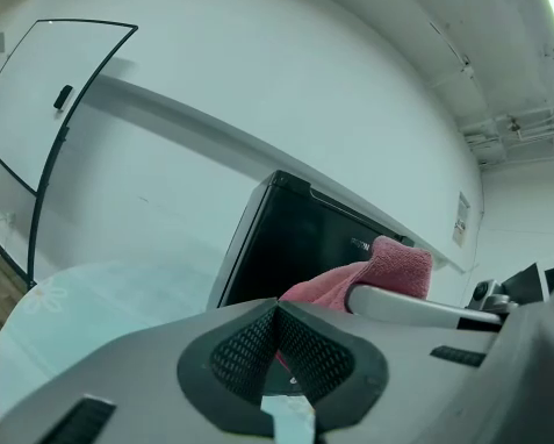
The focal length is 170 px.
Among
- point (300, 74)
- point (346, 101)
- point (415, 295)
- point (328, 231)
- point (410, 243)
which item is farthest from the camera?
point (346, 101)

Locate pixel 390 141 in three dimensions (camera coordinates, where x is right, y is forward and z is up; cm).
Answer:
(74.4, 94.9, 51.9)

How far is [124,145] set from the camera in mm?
671

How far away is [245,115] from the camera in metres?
0.697

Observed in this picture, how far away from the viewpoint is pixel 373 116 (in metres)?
0.895

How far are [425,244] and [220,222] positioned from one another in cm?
158.8

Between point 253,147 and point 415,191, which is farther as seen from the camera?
point 415,191

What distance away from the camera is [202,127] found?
2.526ft

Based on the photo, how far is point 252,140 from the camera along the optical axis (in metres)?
0.759

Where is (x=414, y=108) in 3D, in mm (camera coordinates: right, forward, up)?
(1096, 1012, 888)

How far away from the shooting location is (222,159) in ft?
2.685

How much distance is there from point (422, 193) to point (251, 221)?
1396 mm

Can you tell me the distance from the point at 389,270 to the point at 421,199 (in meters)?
1.417

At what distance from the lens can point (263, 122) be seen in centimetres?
72.2

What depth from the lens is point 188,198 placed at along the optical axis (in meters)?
0.796

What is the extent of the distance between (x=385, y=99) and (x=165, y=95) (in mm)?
1312

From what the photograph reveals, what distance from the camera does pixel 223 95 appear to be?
65.9 cm

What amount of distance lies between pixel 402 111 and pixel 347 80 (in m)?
0.518

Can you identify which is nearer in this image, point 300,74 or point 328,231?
point 328,231

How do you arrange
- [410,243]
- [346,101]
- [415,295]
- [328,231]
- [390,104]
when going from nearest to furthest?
[415,295]
[328,231]
[410,243]
[346,101]
[390,104]

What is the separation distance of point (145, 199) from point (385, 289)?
0.970 m

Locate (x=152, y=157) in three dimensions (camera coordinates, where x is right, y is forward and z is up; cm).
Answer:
(-61.6, 72.4, 31.1)

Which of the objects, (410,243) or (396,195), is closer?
(410,243)
